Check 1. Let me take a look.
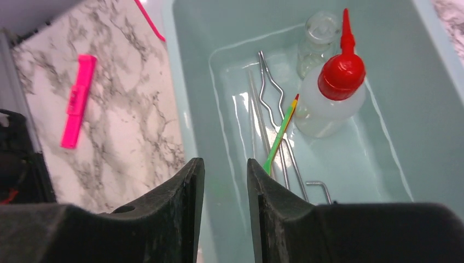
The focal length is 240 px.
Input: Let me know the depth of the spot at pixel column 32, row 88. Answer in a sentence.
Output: It's roughly 422 millimeters from the lens.
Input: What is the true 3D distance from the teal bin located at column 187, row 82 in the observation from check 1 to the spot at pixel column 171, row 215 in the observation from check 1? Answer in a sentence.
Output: It comes to 153 millimeters.
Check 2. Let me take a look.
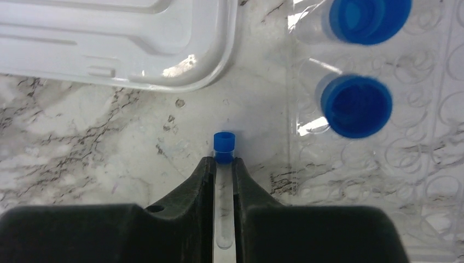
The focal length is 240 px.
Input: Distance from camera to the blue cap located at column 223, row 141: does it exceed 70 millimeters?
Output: yes
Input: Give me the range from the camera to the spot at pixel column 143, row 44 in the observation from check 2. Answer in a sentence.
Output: It's 124 millimeters away.
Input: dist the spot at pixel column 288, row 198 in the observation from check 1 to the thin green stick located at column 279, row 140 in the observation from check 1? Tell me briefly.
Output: Best guess: 230 millimeters.
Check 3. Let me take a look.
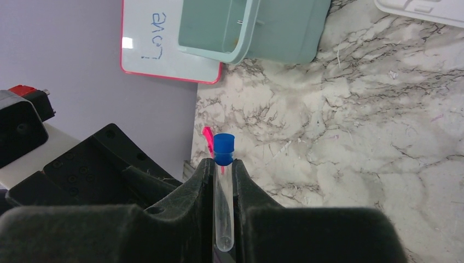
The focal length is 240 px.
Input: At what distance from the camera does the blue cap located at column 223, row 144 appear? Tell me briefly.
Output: Somewhere near 138 millimeters.
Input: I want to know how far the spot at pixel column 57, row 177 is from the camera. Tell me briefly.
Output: Close to 169 millimeters.
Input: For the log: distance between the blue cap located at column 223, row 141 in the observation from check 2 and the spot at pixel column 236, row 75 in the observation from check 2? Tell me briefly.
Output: Around 39 millimeters, point to point.
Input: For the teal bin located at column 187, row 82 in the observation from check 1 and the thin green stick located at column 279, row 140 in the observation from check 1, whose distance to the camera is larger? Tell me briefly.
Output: Probably the thin green stick.
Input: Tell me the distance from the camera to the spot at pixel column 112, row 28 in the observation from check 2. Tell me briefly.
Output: Close to 123 millimeters.
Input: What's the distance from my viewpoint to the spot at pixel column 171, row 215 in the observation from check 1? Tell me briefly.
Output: About 74 millimeters from the camera.
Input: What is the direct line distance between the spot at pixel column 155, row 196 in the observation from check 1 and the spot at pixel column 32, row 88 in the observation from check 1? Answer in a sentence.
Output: I'd say 486 millimeters.
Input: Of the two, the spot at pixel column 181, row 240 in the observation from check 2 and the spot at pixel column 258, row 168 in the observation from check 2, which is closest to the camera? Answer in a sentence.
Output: The spot at pixel column 181, row 240 in the observation from check 2 is closer.
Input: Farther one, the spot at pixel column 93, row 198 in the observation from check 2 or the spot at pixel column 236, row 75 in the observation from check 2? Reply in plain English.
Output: Looks like the spot at pixel column 93, row 198 in the observation from check 2.
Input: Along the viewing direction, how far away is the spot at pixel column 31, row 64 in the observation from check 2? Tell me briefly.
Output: Close to 136 millimeters.
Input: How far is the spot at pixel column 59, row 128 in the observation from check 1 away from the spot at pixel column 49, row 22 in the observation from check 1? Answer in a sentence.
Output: It comes to 232 millimeters.
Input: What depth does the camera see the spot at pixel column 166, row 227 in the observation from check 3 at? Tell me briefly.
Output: About 45 millimeters from the camera.
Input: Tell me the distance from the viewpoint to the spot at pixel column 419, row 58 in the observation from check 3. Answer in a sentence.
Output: The spot at pixel column 419, row 58 in the observation from check 3 sits about 243 millimeters away.
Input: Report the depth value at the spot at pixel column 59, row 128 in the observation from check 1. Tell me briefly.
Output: Roughly 394 millimeters from the viewpoint.
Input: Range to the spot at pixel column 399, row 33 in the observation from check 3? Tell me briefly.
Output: About 260 millimeters from the camera.
